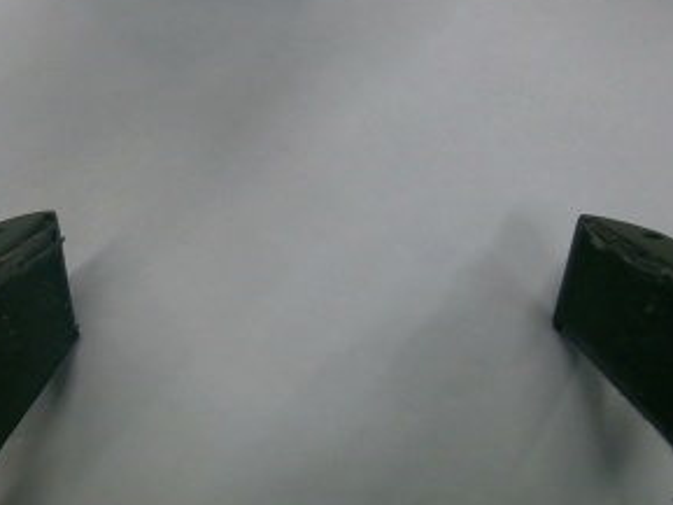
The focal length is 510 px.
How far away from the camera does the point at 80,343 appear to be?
0.091 meters

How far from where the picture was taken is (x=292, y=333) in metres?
0.096

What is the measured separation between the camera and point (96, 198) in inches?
4.01

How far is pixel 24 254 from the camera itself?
0.221 ft

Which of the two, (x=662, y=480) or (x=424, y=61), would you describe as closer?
(x=662, y=480)

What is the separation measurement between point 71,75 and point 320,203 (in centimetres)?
6.7

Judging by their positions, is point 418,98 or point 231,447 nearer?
point 231,447

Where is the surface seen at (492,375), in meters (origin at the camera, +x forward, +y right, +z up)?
(0.098, 0.029, -0.023)

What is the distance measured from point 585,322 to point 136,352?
0.077 metres

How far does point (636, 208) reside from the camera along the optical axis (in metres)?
0.117

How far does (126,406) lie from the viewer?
0.287ft

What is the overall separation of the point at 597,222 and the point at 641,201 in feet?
0.149

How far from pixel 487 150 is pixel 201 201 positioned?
0.065 metres

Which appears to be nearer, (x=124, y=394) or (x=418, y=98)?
(x=124, y=394)

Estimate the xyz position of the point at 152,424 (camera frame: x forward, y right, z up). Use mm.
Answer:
(87, -33, -31)

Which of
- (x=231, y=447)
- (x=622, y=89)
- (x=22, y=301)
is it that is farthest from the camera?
(x=622, y=89)

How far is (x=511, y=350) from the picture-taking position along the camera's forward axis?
101 mm

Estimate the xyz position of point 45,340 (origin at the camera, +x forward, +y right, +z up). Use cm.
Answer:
(7.3, -4.5, -1.4)

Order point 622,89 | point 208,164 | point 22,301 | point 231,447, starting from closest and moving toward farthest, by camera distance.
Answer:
1. point 22,301
2. point 231,447
3. point 208,164
4. point 622,89

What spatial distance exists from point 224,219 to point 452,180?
5.0 cm

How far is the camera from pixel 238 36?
0.403 feet

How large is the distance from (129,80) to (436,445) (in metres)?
0.103

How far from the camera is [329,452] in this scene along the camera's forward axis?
0.293ft
